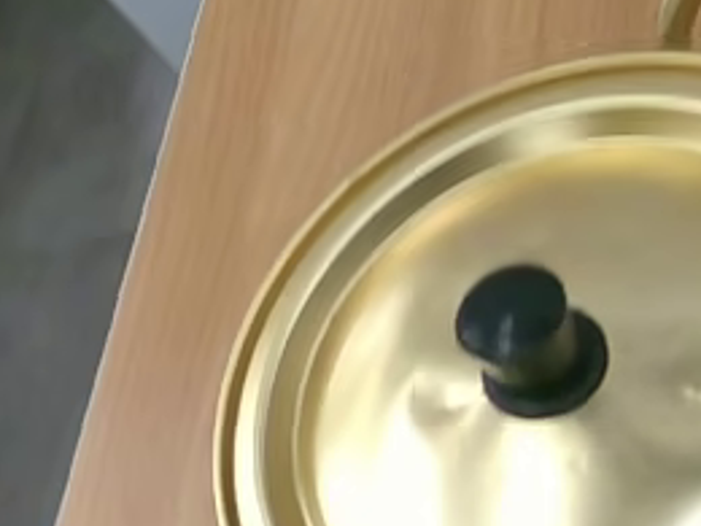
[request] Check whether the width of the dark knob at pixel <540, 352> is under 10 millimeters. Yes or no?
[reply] No
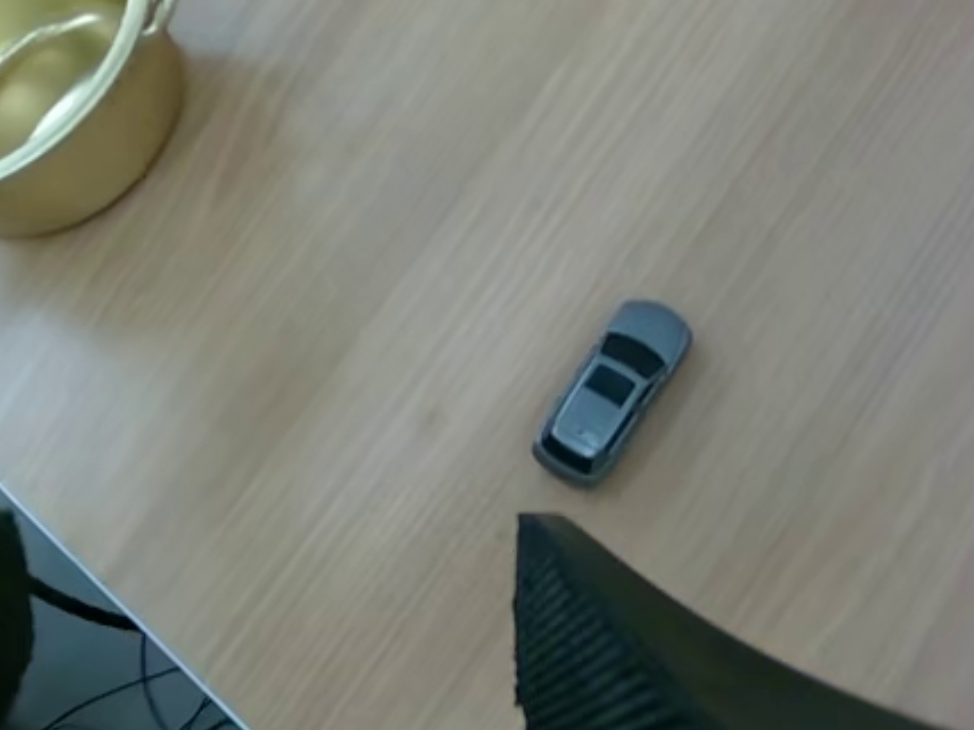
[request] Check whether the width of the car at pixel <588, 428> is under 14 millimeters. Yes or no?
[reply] No
